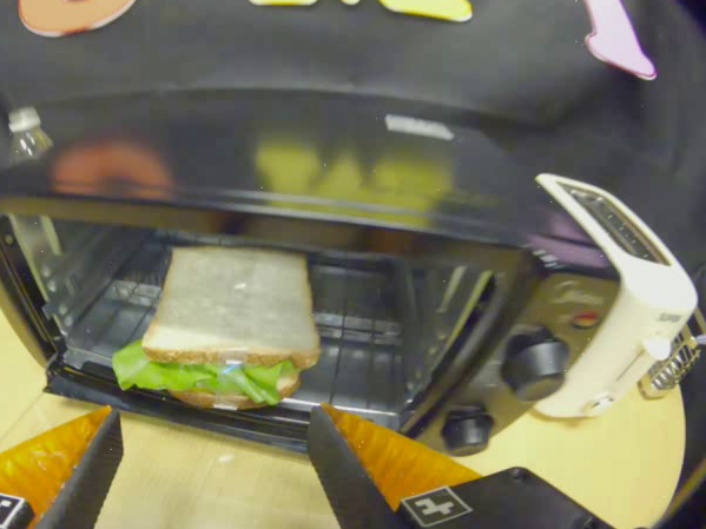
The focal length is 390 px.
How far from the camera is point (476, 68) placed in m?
0.50

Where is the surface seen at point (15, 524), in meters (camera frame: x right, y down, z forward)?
(-0.058, 0.063, 0.036)

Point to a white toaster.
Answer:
(621, 308)

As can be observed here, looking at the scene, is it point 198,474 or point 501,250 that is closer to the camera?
point 501,250

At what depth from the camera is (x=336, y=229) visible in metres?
0.13

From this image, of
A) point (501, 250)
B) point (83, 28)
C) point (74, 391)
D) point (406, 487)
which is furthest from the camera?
point (83, 28)

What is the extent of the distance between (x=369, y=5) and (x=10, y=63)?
2.202ft

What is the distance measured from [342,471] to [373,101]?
1.809 feet

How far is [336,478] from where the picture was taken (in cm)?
10.8

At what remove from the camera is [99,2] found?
0.38 m

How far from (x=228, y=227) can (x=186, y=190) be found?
0.03m

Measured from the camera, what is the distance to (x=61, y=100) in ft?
1.56

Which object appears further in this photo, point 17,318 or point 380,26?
point 380,26

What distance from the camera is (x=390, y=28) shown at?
468 millimetres

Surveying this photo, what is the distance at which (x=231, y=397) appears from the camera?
208 mm

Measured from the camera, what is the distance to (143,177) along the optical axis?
14.5cm

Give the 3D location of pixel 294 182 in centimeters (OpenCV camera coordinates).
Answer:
(-2.3, -3.9, 15.5)

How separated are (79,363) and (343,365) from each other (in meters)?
0.18

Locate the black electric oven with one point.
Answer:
[268,154]
